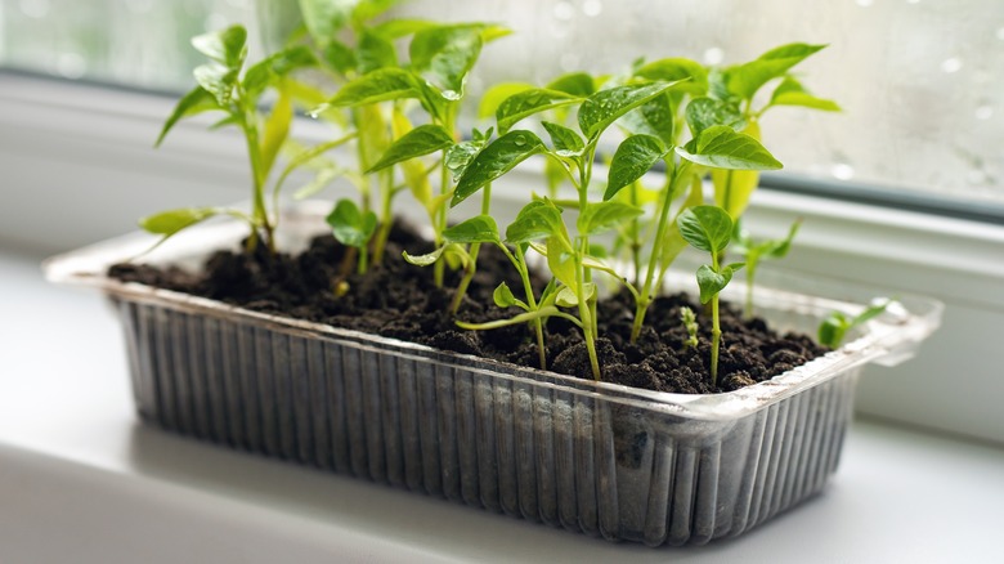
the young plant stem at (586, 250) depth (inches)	19
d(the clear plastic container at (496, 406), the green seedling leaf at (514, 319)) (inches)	1
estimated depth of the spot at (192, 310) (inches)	20
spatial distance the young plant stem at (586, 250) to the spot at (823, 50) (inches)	5
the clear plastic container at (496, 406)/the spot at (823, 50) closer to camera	clear plastic container at (496, 406)
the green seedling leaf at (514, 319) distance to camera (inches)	18
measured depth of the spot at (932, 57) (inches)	21
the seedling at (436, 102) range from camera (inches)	19
